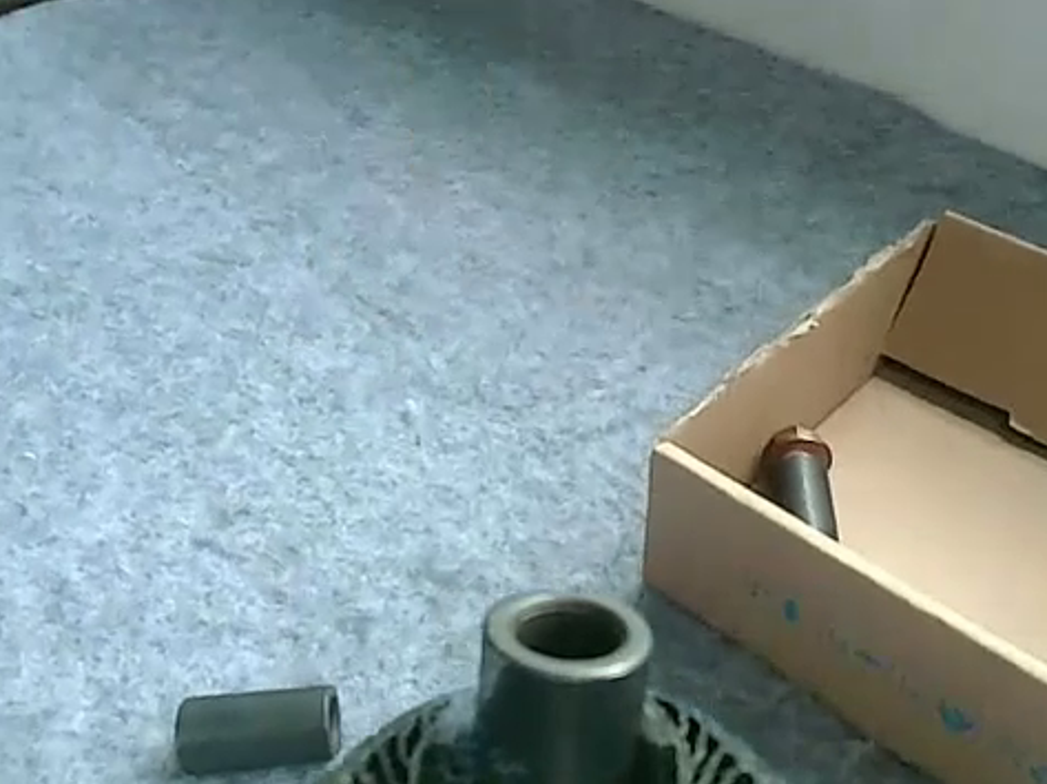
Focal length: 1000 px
Query: Give your best guess for how wide the spare sleeve @ (253, 727) is. In cm, please.
Result: 1.8
Query: From this vantage point, how far off is the spare sleeve @ (253, 727) in cm?
Result: 22.9
